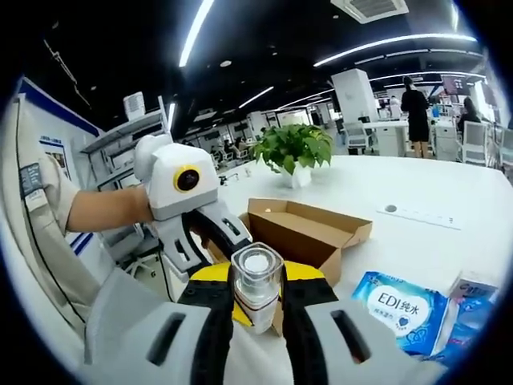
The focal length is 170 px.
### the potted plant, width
25 cm

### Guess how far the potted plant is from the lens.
67 cm

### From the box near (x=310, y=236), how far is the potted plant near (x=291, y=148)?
46 cm

